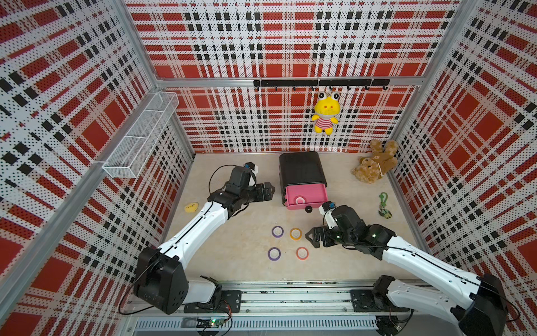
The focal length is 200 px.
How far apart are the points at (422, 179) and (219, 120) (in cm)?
105.8
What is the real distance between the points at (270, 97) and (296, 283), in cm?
83.7
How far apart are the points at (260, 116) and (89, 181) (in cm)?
74.8
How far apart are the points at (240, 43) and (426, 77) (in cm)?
80.4
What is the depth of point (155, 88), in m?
0.906
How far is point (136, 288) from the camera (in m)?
0.432
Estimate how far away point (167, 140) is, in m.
1.049
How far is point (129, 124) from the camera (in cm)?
74.7
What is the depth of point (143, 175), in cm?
85.6
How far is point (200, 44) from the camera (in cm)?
81.4
